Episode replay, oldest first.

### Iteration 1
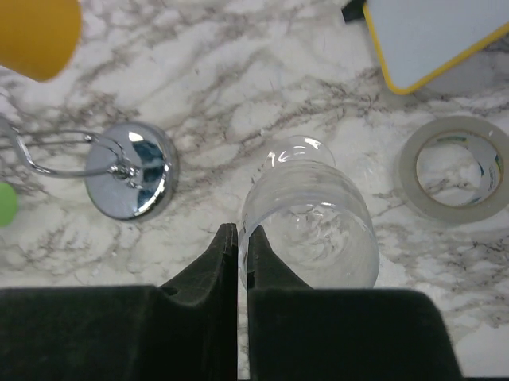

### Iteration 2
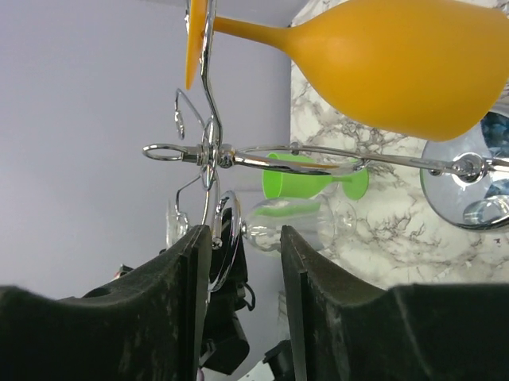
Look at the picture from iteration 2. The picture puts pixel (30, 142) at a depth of 65.8cm.
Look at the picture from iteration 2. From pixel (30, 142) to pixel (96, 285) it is 34.2cm.
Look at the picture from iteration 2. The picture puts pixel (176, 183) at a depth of 76.7cm.
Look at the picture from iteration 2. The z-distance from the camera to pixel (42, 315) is 3.8cm.
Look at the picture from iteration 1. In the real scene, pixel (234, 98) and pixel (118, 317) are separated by 41.5cm, point to point.
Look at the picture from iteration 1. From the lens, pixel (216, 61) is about 43.4cm away.
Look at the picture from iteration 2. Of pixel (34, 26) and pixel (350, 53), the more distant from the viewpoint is pixel (34, 26).
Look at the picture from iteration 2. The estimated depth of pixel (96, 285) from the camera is 70.5cm.
